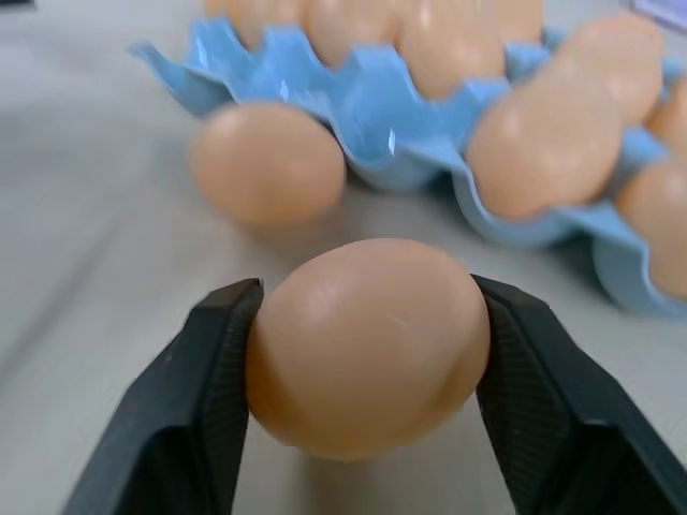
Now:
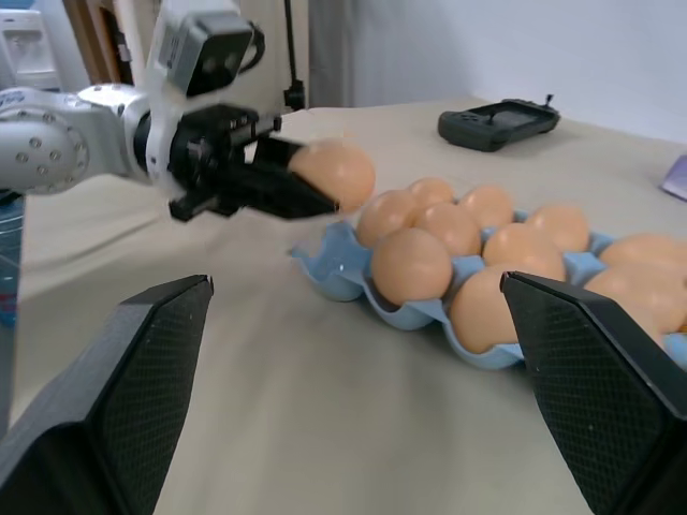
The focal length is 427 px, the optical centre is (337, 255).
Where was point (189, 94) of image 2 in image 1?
out of view
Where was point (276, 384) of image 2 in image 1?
[111, 226]
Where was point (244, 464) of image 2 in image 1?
[44, 327]
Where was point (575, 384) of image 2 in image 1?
on the gripper
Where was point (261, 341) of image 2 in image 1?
[101, 176]
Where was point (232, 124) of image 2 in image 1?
out of view
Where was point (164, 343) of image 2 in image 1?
on the gripper
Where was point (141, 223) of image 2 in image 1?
out of view
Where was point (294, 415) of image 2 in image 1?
[130, 262]
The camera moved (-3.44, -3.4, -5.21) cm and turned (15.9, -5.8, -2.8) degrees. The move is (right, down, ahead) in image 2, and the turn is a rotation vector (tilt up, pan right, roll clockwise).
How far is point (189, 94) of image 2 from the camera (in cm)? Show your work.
In image 1: out of view, so can't triangulate
Depth by eye ≈ 23.2 cm
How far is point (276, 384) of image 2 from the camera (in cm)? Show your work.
In image 1: (111, 226)
Lens distortion: small
Corrected for the turn = (111, 226) rotated by (-15.9, 5.8, 2.8) degrees = (160, 335)
Parallax in x = 160 - 276 = -116 px
Pixels from centre = 160 - 337 = -177 px
Depth = (focal length * move right - pixels from centre * move ahead) / parallax = (427 * (-3.44) - (-177) * (-5.21)) / (-116) = (-1468.88 - 922.17) / (-116) = -2391.05 / (-116) = 20.6 cm
